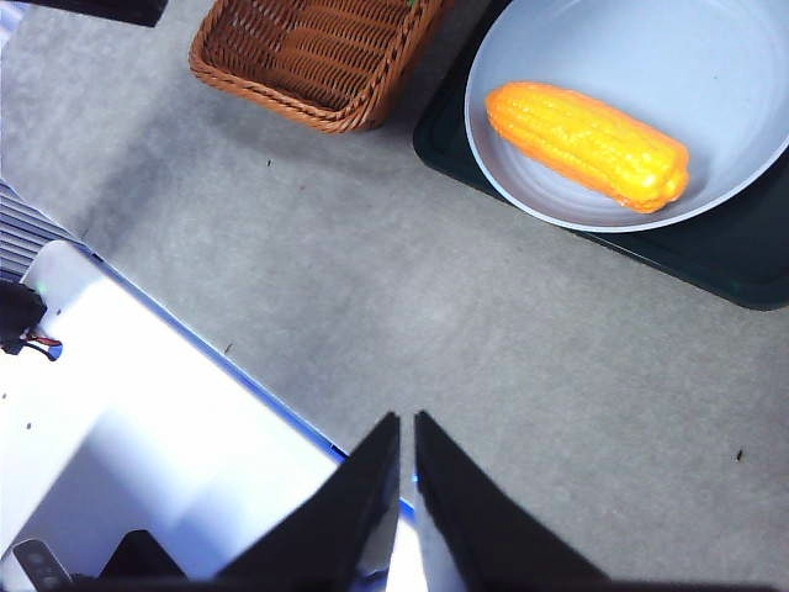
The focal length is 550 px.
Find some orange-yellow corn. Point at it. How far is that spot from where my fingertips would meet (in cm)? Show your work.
Where the fingertips would meet: at (408, 427), depth ≈ 12.3 cm
Orange-yellow corn: at (591, 144), depth ≈ 31.5 cm
Ahead = object depth − fingertip depth = 31.5 − 12.3 = 19.2 cm
Right of the fingertips ≈ 10.4 cm
Down from the fingertips ≈ -11.4 cm
Distance = √(ahead² + right² + down²) = √(19.2² + 10.4² + (-11.4)²) = 24.6 cm
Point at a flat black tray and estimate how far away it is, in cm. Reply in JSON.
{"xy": [727, 264], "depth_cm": 30.9}
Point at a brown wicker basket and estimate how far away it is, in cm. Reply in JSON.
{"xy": [314, 56], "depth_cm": 46.6}
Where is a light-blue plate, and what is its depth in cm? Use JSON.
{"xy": [690, 63], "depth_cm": 34.3}
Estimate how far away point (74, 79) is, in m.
0.620
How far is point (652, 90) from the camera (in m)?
0.349
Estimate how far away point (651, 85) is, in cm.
35.1
